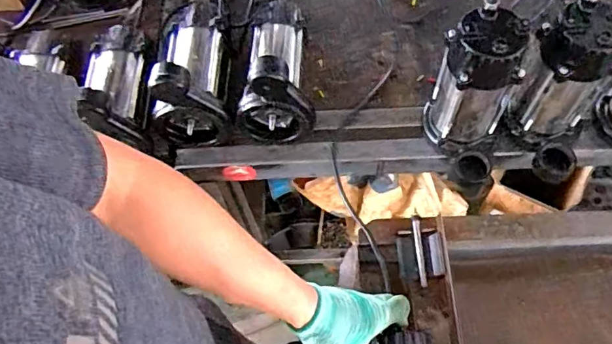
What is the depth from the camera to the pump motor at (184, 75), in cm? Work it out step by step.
Edges: (188, 3), (190, 146)
Real size across the line of sight ≈ 22.8 cm
Size in pixels = √((190 − 188)² + (146 − 3)²) = 143 px
Focal length ≈ 510 px
Distance from the camera = focal length × real size / size in pixels = 510 × 22.8 / 143 = 81.3 cm
